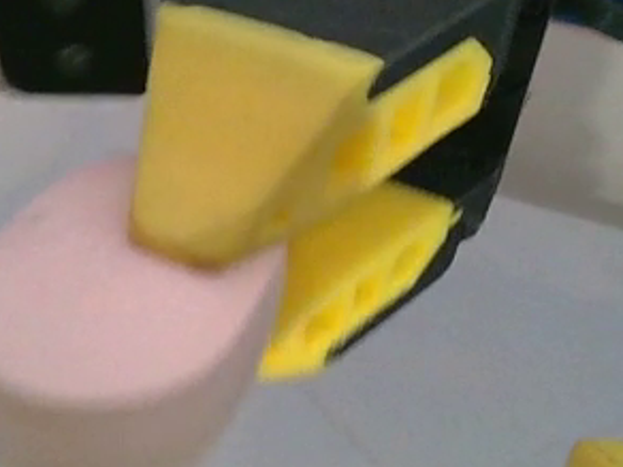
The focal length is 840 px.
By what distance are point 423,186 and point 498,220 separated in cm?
50.0

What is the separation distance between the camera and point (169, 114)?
0.115m

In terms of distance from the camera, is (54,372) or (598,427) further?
(598,427)

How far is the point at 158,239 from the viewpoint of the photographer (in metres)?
0.114

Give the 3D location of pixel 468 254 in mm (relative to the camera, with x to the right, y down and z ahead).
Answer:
(110, 14, 616)

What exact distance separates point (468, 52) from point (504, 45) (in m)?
0.014

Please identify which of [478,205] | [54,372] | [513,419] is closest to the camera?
[54,372]

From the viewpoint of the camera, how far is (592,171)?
2.415 feet

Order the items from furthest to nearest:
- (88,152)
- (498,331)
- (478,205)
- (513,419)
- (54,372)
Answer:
(88,152) → (498,331) → (513,419) → (478,205) → (54,372)

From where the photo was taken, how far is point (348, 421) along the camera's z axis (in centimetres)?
46.3

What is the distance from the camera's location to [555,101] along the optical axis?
0.721m

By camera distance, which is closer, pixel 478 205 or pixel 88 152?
pixel 478 205

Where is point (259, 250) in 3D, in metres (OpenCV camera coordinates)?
(-0.008, 0.002, 0.119)

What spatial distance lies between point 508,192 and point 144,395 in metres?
0.710

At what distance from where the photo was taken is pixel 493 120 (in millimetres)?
175

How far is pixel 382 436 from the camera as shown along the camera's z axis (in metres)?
0.457

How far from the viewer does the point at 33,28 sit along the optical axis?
0.636 ft

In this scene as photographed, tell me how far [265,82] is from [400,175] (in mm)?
69

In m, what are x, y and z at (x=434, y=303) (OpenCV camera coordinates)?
(0.079, 0.045, 0.563)

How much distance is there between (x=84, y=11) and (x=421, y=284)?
0.100 m

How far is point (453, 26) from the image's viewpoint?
12.3cm

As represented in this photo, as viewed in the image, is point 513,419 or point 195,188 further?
point 513,419
